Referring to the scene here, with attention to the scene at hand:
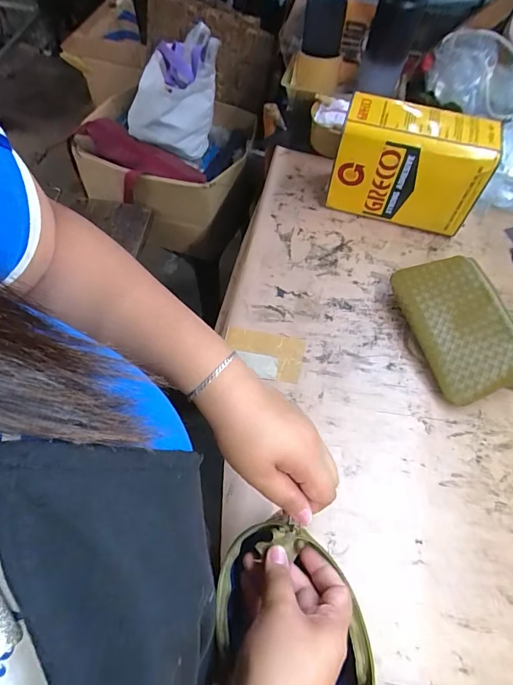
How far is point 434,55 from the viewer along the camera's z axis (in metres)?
0.842

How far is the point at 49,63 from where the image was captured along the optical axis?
211.3 centimetres

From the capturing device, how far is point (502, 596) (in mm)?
430

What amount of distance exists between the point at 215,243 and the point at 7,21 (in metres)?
1.883

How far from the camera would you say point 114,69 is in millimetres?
1137

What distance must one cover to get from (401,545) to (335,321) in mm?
298

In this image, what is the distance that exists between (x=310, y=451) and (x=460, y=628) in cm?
28.0

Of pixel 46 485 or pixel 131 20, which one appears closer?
pixel 46 485

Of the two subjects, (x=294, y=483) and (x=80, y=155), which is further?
(x=80, y=155)

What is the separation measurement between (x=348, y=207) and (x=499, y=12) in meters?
0.516

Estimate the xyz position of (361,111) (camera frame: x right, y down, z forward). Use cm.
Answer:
(15.9, -35.1, 61.2)

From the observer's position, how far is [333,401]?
0.535m

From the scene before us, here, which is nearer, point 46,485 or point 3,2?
point 46,485

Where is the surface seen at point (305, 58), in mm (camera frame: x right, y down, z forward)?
(95, -546, 774)

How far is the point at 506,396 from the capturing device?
0.544 meters

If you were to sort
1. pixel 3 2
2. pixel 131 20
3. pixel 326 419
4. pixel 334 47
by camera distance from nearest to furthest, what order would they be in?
1. pixel 326 419
2. pixel 334 47
3. pixel 131 20
4. pixel 3 2

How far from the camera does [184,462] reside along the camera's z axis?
213mm

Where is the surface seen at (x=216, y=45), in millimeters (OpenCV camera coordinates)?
(-88, -652, 884)

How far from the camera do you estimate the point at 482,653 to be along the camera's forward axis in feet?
1.330

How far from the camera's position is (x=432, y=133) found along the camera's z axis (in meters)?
0.611

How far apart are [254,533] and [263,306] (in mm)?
334

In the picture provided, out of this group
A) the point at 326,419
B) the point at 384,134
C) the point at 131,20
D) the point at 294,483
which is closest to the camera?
the point at 294,483

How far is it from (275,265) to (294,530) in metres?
0.413
